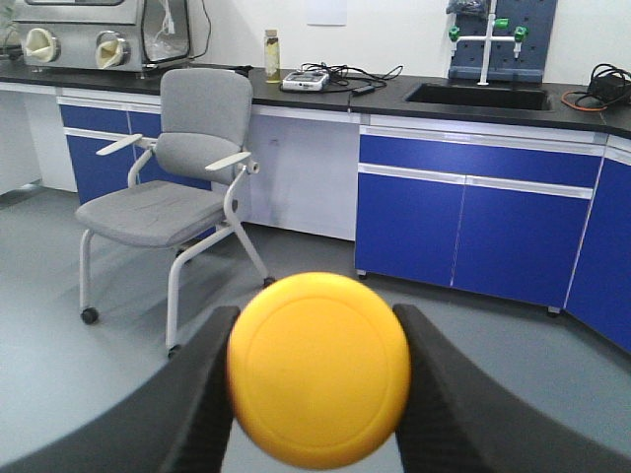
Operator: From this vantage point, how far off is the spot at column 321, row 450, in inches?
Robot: Approximately 4in.
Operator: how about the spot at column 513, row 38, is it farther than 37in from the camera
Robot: Yes.
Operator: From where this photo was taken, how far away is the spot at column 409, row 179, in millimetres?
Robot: Approximately 1816mm.
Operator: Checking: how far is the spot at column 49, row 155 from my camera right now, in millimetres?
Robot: Approximately 2960mm.
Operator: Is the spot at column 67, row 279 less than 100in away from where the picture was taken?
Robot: Yes.
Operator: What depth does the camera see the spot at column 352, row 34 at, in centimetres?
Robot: Approximately 240cm.
